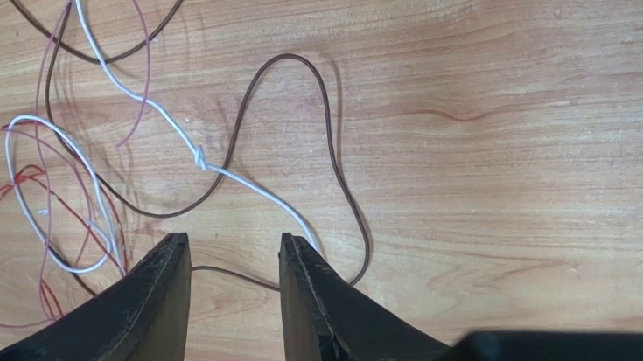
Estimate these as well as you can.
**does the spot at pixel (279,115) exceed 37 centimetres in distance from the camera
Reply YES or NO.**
NO

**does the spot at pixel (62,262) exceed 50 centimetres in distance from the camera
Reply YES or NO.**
NO

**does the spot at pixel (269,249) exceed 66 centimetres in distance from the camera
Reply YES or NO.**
NO

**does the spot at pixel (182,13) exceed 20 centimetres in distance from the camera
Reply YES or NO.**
YES

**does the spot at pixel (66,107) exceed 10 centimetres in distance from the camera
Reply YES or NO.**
YES

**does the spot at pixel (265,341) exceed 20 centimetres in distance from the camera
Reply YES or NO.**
YES

